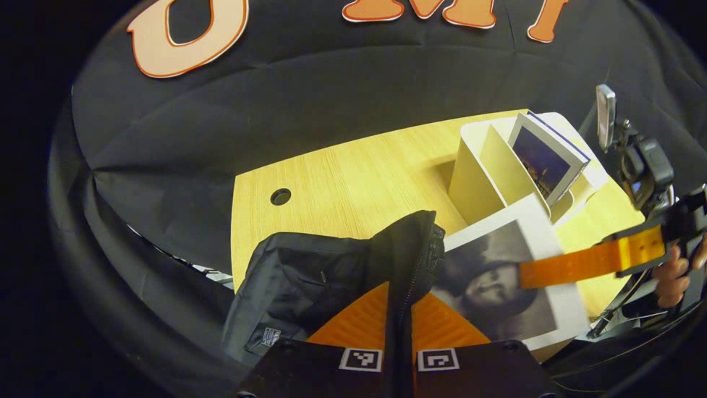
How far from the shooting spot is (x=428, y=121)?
0.675 meters

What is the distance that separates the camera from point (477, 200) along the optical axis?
0.404 meters

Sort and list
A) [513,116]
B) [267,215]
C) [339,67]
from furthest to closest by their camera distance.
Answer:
1. [513,116]
2. [267,215]
3. [339,67]

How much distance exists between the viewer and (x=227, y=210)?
71.5cm

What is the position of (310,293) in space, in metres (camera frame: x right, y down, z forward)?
(-0.075, 0.171, 0.342)

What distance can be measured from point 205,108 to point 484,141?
24.80 inches

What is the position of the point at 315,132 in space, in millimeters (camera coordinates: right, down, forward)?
(-108, -202, 595)

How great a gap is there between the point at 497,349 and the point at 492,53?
0.732 m

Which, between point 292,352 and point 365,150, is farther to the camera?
point 365,150

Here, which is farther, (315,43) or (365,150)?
(365,150)

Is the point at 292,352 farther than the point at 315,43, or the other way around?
the point at 315,43

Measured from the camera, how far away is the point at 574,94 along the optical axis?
0.552 m

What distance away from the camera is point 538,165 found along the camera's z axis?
35.4 centimetres

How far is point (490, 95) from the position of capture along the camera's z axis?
1.989 feet

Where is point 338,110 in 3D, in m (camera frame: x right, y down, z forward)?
(-0.045, -0.252, 0.547)

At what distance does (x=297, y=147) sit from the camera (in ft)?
2.065

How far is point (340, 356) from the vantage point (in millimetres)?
66

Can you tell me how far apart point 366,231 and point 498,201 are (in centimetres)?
27.7

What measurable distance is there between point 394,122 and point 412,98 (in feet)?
0.341

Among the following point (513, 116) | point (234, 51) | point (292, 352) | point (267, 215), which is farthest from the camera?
point (513, 116)

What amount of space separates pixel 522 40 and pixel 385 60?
0.453 metres

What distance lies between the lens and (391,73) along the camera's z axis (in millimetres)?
472

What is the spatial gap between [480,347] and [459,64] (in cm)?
66.9
